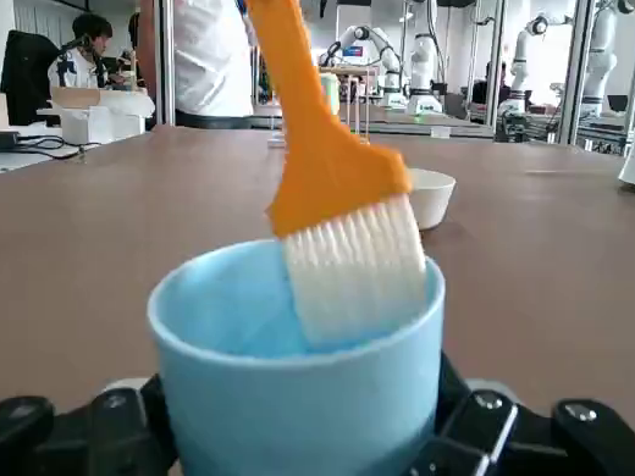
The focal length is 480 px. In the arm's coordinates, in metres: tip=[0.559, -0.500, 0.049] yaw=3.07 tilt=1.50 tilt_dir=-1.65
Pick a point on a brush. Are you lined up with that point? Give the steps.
Brush: pixel (324, 154)
Spot straight below the gripper: (317, 343)
Offset right in the image ≈ 0.003 m
Offset up in the image ≈ -0.027 m, after correcting for the viewing angle (in raw pixels, the point is above the landing spot)
Image right, in the arm's axes = (cos(yaw), sin(yaw)) = (cos(3.07), sin(3.07)) = (-0.997, 0.072)
Image up, in the arm's axes = (-sin(yaw), cos(yaw)) = (-0.072, -0.997)
Move = offset right × image right + offset up × image up = 0.003 × (-0.997, 0.072) + (-0.027) × (-0.072, -0.997) = (-0.001, 0.027) m
Goal = tip + move = (0.559, -0.500) + (-0.001, 0.027) = (0.558, -0.473) m
Distance to move = √((-0.001)² + 0.027²) = 0.027 m
Lined up (within 0.02 m)? 0.027 ≥ 0.02, so no
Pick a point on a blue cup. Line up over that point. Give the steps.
Blue cup: pixel (305, 409)
Spot straight below the gripper: (317, 343)
Offset right in the image ≈ 0.002 m
Offset up in the image ≈ -0.067 m
Image right, in the arm's axes = (cos(yaw), sin(yaw)) = (cos(3.07), sin(3.07)) = (-0.997, 0.072)
Image up, in the arm's axes = (-sin(yaw), cos(yaw)) = (-0.072, -0.997)
Move = offset right × image right + offset up × image up = 0.002 × (-0.997, 0.072) + (-0.067) × (-0.072, -0.997) = (0.003, 0.067) m
Goal = tip + move = (0.559, -0.500) + (0.003, 0.067) = (0.562, -0.433) m
Distance to move = √(0.003² + 0.067²) = 0.067 m
Lined up already (within 0.02 m)? 0.067 ≥ 0.02, so no
